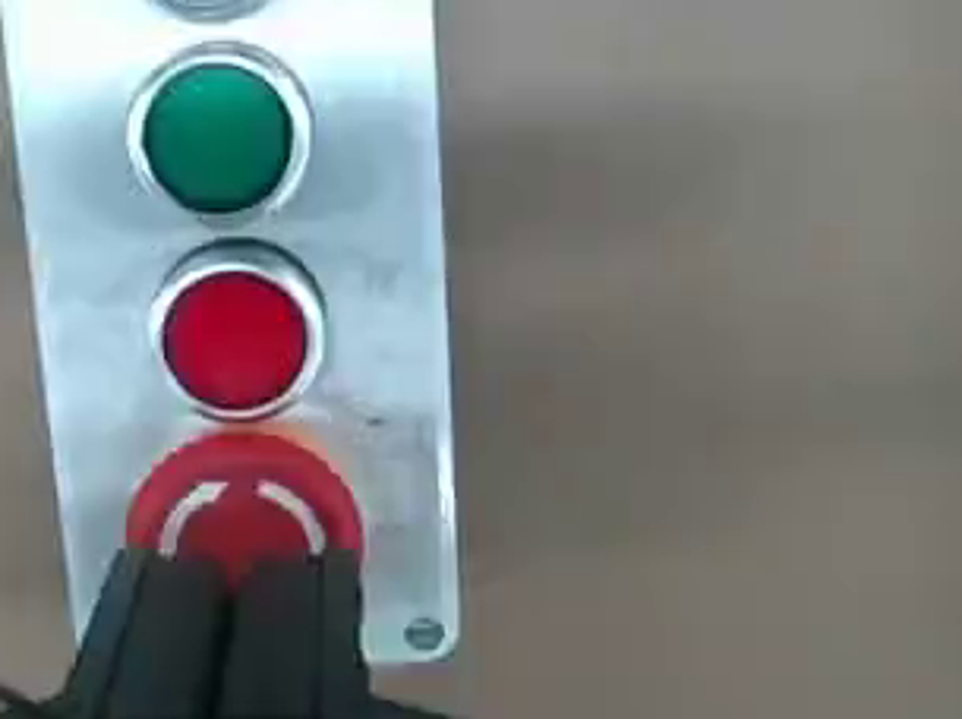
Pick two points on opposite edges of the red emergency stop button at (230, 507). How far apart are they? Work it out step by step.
True span ≈ 3.6 cm
Edges: (130, 507), (354, 507)
Apparent span = 354 − 130 = 224 px
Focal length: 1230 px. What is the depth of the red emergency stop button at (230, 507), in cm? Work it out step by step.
Distance = focal length × true span / apparent span = 1230 × 3.6 / 224 = 19.8 cm
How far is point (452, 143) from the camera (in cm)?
27.1
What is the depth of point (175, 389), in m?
0.200
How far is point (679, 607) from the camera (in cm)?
29.3
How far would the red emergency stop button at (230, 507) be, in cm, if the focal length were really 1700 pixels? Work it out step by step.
Distance = focal length × true span / apparent span = 1700 × 3.6 / 224 = 27.3 cm
